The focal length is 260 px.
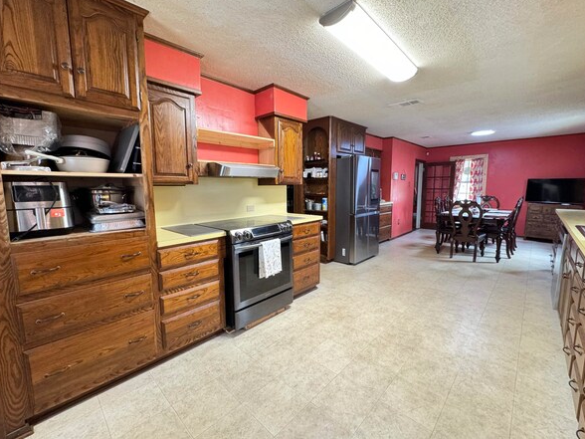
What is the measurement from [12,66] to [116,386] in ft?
6.53

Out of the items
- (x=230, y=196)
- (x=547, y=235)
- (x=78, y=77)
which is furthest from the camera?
(x=547, y=235)

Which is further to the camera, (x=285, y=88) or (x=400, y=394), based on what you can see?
(x=285, y=88)

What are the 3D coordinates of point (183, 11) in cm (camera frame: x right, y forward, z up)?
(-73, 172, 139)

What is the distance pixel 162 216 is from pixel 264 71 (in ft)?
5.78

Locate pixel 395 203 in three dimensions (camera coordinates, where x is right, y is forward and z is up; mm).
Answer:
(2557, 6517, 401)

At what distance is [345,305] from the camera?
9.70 ft

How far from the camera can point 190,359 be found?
6.71 feet

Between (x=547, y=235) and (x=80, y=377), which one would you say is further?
(x=547, y=235)

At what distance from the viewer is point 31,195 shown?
55.9 inches

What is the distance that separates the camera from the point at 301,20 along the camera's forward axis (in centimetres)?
181

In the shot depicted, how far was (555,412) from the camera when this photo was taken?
1.56 m

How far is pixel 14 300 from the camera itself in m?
1.37

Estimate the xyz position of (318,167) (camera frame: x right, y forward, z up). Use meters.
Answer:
(0.45, 4.48, 0.89)

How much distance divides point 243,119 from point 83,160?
181 centimetres

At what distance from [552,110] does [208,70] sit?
5029 millimetres

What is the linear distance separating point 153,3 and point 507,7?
2274mm

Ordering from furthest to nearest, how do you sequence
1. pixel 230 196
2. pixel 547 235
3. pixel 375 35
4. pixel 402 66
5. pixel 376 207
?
pixel 547 235 → pixel 376 207 → pixel 230 196 → pixel 402 66 → pixel 375 35

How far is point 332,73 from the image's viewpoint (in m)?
2.67

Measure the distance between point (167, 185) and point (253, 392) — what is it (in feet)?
6.13

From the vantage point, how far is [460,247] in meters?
5.71

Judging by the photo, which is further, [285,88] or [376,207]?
[376,207]

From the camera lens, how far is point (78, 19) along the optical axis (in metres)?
1.48
